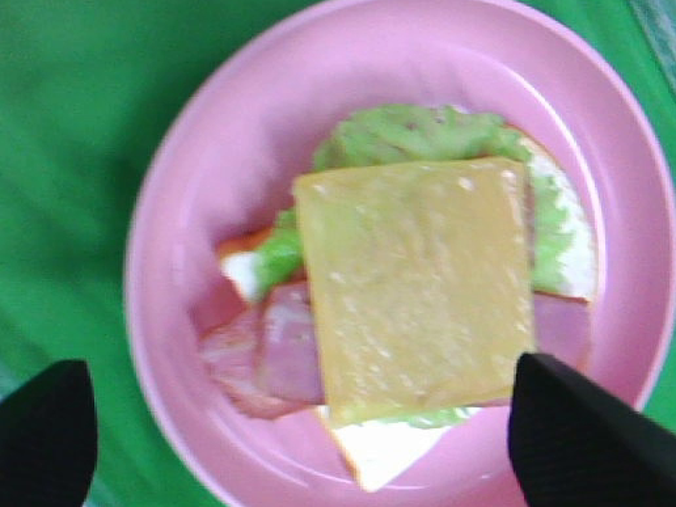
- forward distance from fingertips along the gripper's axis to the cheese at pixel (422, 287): 10.3 cm.
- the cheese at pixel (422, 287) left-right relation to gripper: Right.
